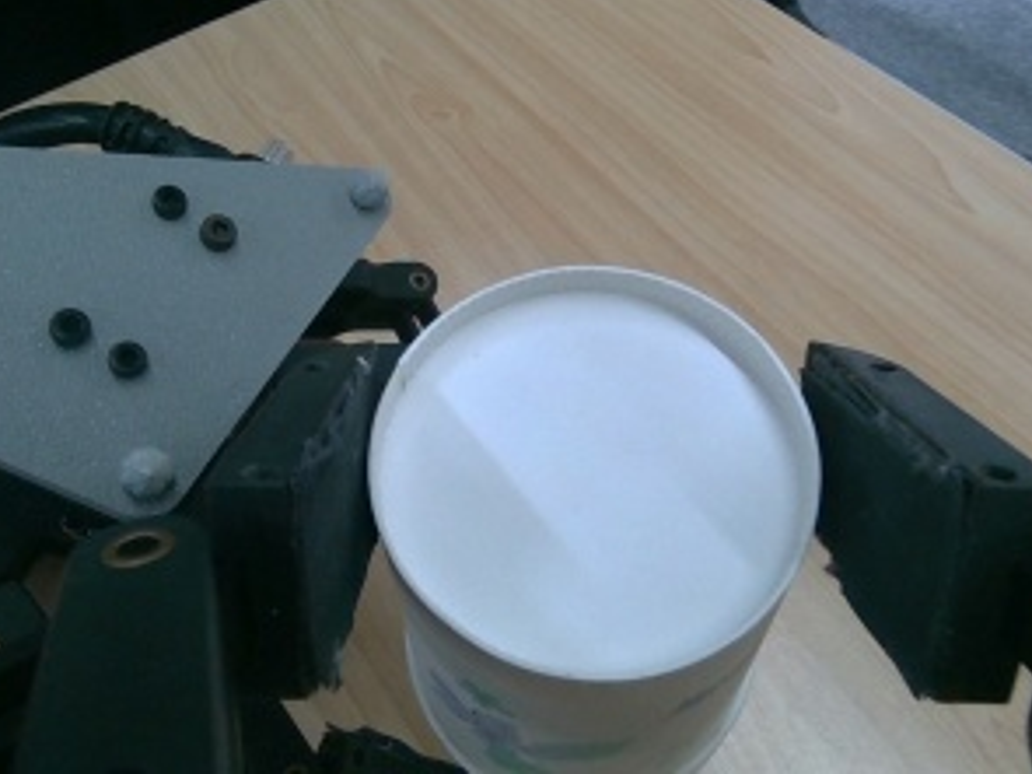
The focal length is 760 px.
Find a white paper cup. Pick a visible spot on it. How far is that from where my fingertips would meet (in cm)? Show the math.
Where the fingertips would meet: at (583, 397), depth ≈ 11.2 cm
White paper cup: at (592, 446), depth ≈ 8.8 cm
Ahead = object depth - fingertip depth = 8.8 - 11.2 = -2.4 cm
Right of the fingertips ≈ -0.1 cm
Down from the fingertips ≈ 0.4 cm
Total distance = sqrt(ahead^2 + right^2 + down^2) = sqrt((-2.4)^2 + (-0.1)^2 + 0.4^2) = 2.4 cm
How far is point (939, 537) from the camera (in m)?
0.072
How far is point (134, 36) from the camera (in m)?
1.178
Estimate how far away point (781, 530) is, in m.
0.083
